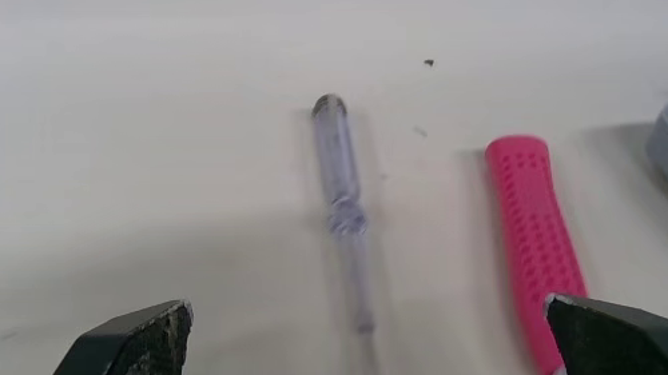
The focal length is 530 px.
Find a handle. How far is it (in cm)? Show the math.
Position in the image: (541, 259)
Opposite edges: (509, 263), (572, 247)
Size in pixels = sqrt((572 - 509)**2 + (263 - 247)**2) = 65 px
Physical size ~ 2.0 cm
Distance from the camera = focal length * physical size / size in pixels = 530 * 2.0 / 65 = 16.3 cm
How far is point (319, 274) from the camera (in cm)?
16.5
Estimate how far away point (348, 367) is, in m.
0.146
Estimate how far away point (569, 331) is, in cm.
9.7
